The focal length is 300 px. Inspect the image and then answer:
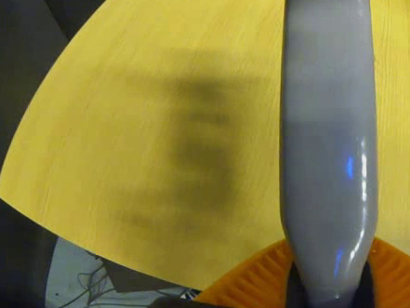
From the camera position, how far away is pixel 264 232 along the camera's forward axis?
27.4 cm

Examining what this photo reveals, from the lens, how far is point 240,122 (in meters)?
0.310

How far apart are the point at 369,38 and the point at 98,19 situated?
0.411 meters

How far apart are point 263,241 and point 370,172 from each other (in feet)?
0.654

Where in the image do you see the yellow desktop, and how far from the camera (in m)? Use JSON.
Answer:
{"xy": [157, 137], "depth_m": 0.320}

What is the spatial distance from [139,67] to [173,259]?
24.4 centimetres

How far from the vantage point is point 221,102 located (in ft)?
1.050

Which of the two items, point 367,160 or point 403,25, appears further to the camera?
point 403,25

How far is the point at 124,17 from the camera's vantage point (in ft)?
1.251

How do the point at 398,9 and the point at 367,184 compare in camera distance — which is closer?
the point at 367,184

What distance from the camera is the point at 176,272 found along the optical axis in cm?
27.8

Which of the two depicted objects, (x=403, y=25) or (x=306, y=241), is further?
(x=403, y=25)

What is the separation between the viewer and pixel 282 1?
1.161ft

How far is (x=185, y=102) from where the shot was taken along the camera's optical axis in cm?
32.6

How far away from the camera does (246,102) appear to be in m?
0.315

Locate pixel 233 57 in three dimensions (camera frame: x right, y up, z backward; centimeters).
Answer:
(3.0, 12.8, -33.5)

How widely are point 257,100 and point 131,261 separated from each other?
9.36 inches

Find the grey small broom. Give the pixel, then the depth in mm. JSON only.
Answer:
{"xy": [328, 117], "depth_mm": 97}

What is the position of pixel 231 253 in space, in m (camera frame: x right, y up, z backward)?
(0.017, -0.108, -0.274)
